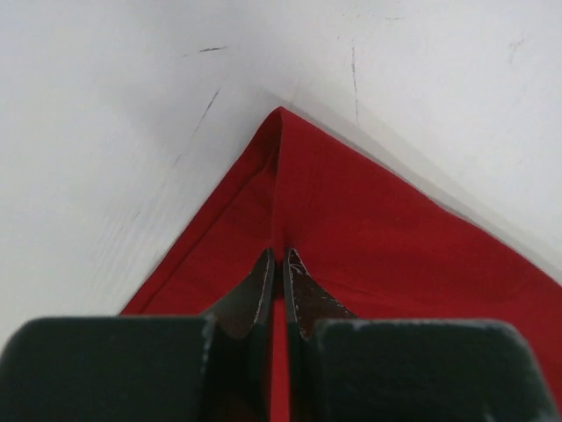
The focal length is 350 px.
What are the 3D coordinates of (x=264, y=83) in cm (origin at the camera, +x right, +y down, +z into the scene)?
(-1.0, -6.9, 18.0)

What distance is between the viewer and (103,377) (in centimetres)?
3.1

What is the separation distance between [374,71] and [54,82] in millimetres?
164

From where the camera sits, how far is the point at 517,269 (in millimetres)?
223

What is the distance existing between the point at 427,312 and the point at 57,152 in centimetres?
23.8

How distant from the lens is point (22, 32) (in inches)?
6.41

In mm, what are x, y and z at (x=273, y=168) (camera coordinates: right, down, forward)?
(-6, -27, 193)

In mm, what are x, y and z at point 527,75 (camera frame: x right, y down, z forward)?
(138, -80, 193)

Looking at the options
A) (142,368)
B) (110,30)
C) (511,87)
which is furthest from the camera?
(511,87)

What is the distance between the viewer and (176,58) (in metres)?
0.173

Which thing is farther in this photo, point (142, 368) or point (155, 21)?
point (155, 21)

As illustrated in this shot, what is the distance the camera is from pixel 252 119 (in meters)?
0.184

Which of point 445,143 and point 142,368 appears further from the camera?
point 445,143

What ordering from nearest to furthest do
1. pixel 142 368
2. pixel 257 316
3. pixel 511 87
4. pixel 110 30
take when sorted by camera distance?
pixel 142 368
pixel 257 316
pixel 110 30
pixel 511 87

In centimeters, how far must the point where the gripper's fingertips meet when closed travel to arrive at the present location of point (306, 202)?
5.1

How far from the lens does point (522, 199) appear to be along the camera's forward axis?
214 millimetres

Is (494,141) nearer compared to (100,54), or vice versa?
(100,54)

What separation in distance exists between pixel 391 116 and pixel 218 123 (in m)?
0.096

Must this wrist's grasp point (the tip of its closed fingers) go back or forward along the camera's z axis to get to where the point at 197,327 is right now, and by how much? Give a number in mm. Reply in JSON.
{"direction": "back", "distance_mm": 115}

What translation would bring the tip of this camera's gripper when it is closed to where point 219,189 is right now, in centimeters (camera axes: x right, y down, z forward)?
(-3.4, -3.2, 4.3)

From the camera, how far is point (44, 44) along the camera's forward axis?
0.540ft

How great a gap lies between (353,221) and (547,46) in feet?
0.475

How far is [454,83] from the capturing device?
190 millimetres

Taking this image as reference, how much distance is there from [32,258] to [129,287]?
5.4cm

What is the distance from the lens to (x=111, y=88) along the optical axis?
0.173 metres

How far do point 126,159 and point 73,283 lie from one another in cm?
8.0

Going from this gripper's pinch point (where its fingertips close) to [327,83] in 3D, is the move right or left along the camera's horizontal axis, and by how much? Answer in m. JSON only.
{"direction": "right", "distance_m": 0.025}
